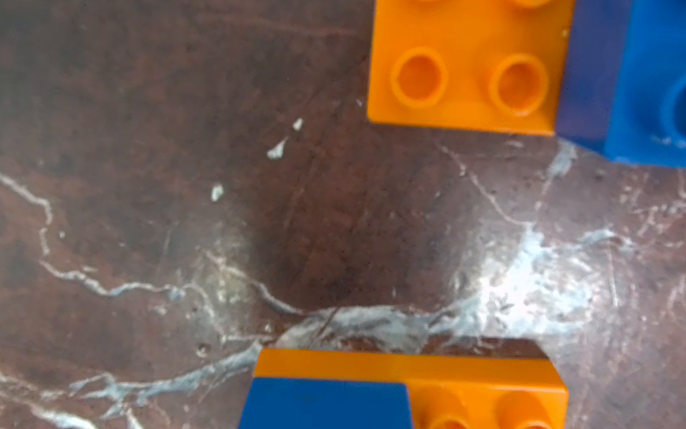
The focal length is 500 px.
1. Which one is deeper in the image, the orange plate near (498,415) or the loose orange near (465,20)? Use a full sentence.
In terms of distance to the camera, between the loose orange near (465,20) and the orange plate near (498,415) the larger belongs to the orange plate.
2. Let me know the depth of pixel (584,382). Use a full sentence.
The estimated depth of pixel (584,382) from the camera is 11.3 centimetres.
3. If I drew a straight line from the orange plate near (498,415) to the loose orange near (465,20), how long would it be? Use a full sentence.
The vector from the orange plate near (498,415) to the loose orange near (465,20) has a length of 7.0 centimetres.
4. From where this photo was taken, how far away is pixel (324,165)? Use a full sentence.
The distance between the lens and pixel (324,165) is 10.0 centimetres.
